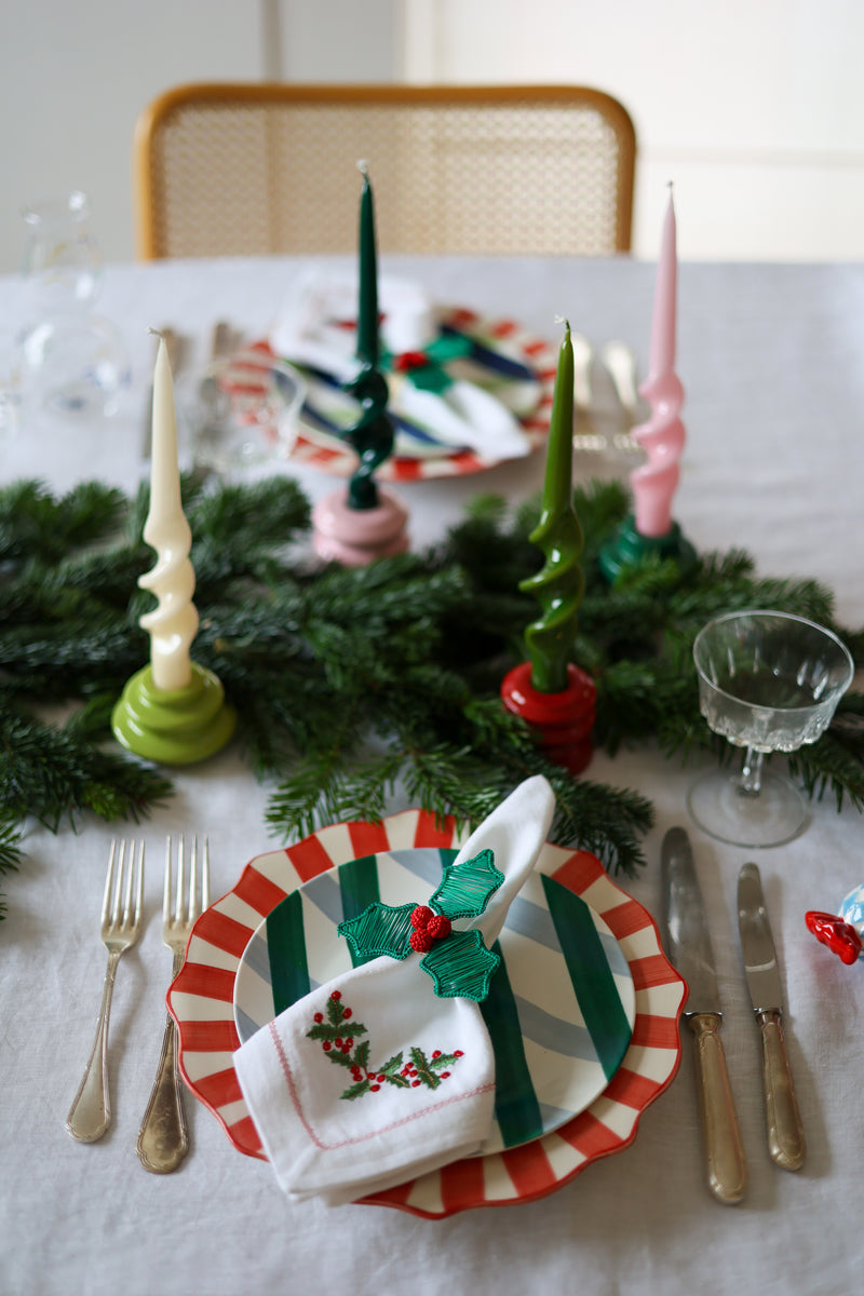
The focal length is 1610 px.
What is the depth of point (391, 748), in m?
1.022
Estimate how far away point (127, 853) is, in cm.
98.6
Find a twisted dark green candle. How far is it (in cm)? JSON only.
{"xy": [556, 544], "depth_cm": 97.4}
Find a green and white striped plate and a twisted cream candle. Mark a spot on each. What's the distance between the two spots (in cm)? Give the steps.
Green and white striped plate: at (521, 1010), depth ≈ 86.7 cm
Twisted cream candle: at (167, 547), depth ≈ 99.8 cm
Difference in the image plane ≈ 33.4 cm
Depth difference = 99.8 - 86.7 = 13.1 cm
Distance = √(difference in the image plane² + depth difference²) = √(33.4² + 13.1²) = 35.9 cm
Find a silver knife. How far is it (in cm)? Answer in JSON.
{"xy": [702, 1017], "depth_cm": 88.1}
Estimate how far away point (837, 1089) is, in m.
0.861
